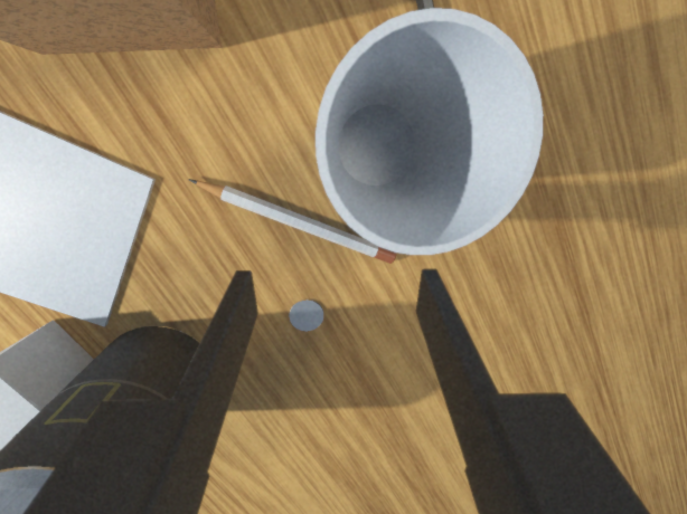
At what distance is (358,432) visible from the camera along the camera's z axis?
265 mm

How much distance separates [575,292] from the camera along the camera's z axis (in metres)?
0.24

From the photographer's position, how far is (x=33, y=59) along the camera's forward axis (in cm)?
17.0

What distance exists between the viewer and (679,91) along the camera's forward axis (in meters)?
0.20

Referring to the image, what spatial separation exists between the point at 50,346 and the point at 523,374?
0.33m

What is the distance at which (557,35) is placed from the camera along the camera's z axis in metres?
0.19

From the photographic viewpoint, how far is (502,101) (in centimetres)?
11.4

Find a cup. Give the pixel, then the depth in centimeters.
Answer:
(429, 131), 17.4 centimeters

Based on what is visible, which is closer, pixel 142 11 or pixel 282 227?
pixel 142 11

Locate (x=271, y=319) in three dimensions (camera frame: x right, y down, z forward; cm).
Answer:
(-4.9, 4.2, 22.7)

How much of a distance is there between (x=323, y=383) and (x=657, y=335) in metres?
0.26

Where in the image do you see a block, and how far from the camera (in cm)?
[29,380], 18.3 cm

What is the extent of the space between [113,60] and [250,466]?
287 mm

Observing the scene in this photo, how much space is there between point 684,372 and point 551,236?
7.32 inches

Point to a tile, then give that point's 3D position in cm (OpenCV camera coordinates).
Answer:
(58, 219), at (-16.3, -2.2, 19.2)

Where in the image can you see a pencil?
[297, 220]

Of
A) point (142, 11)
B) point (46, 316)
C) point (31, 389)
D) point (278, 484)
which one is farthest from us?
point (278, 484)

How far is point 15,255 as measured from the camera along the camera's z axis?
19.6cm

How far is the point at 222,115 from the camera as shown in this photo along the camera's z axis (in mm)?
186

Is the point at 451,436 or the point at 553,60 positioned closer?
the point at 553,60

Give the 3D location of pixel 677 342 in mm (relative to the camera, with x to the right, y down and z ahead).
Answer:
(266, 68, 264)

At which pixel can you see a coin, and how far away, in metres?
(306, 315), 0.226 metres
